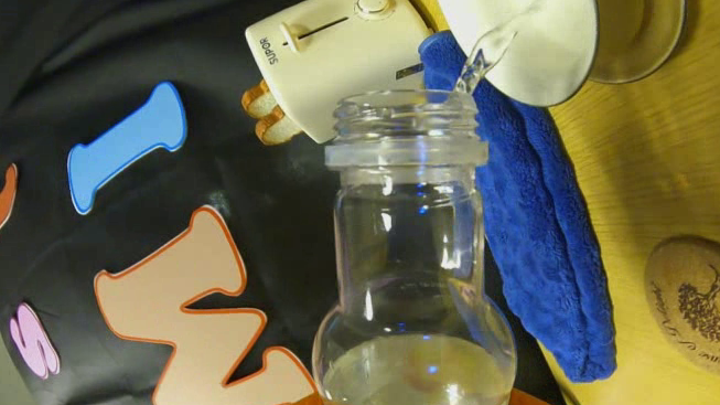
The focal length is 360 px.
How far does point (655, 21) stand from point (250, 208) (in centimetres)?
49.6

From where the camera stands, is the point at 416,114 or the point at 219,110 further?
the point at 219,110

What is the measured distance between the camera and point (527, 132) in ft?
0.650

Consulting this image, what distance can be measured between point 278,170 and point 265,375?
34.1 cm

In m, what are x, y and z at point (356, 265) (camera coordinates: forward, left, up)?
(0.087, 0.001, -0.018)

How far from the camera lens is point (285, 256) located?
0.481 m

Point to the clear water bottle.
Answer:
[412,300]

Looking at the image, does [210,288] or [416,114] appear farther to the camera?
[210,288]

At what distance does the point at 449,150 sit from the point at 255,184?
17.80 inches

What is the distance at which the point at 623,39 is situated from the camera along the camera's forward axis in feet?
0.307

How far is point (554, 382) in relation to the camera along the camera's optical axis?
1.467 ft

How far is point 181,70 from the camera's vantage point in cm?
51.2

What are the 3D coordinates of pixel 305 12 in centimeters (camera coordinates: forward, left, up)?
(26.4, 5.4, 18.7)

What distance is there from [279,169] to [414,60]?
0.281 meters

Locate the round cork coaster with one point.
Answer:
[710,305]

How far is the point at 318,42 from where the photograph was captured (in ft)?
0.868

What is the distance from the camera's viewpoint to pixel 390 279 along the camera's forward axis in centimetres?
8.3

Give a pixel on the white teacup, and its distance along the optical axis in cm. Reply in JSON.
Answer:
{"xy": [514, 2], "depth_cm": 11.2}

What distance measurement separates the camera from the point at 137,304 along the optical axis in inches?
18.56

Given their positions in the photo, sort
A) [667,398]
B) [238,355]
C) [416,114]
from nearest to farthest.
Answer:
[416,114], [667,398], [238,355]

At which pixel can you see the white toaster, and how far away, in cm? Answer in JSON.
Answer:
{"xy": [330, 52], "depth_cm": 26.6}

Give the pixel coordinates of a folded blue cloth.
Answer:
(550,234)
